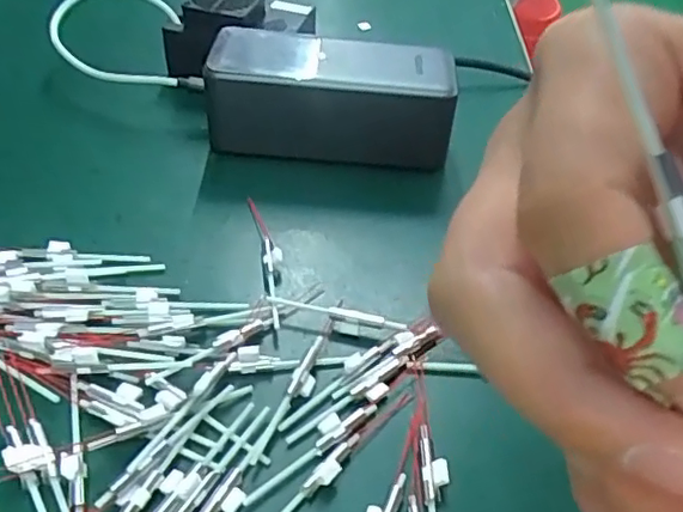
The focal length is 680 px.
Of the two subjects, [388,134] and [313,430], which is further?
[388,134]

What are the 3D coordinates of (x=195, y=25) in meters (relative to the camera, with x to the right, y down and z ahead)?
(-0.085, -0.135, 0.401)

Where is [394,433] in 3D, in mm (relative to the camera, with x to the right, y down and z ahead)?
(20, 67, 253)

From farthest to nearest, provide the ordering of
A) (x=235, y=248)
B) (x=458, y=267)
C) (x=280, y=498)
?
1. (x=235, y=248)
2. (x=280, y=498)
3. (x=458, y=267)

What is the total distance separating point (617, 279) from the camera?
0.307 feet

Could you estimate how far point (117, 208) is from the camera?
13.33 inches

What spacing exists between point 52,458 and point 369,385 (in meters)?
0.114

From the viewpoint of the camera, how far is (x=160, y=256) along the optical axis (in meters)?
0.313

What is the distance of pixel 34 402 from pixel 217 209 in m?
0.129

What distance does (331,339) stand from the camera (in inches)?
11.32

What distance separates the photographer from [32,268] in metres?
0.297

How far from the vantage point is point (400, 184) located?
366mm

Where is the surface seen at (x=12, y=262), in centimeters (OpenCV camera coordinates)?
(-14.1, 0.3, 29.9)

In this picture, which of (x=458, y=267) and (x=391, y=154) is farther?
(x=391, y=154)

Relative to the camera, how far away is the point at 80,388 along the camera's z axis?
0.257 meters

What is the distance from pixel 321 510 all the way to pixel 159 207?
0.179 metres

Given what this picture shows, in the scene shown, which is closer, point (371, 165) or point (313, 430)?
point (313, 430)

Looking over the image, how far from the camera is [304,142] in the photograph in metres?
0.364

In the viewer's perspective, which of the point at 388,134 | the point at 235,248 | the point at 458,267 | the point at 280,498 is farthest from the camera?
the point at 388,134

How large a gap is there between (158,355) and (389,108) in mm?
168

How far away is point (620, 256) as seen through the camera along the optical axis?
9.4 cm

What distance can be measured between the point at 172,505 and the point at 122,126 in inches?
9.26

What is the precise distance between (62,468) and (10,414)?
0.116 ft
